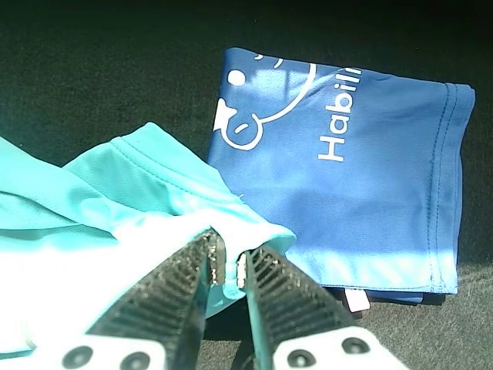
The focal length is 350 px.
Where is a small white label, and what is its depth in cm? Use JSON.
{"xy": [358, 302], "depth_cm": 23.0}
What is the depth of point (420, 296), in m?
0.25
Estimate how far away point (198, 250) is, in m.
0.12
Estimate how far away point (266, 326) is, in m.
0.09
